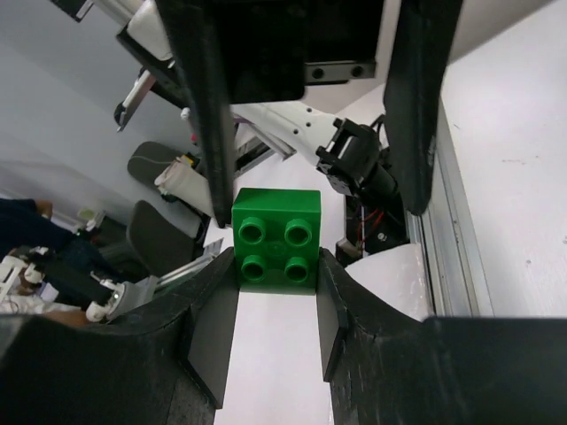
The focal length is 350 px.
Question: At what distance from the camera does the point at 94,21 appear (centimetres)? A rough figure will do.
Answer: ~220 cm

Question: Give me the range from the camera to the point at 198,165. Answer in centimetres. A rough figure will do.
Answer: ~258 cm

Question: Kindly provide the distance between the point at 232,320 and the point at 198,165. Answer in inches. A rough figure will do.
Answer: ~101 in

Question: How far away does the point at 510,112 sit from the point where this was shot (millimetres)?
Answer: ~473 mm

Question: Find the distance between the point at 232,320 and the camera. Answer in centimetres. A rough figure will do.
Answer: ~13 cm

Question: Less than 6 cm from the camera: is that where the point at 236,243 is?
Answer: nope

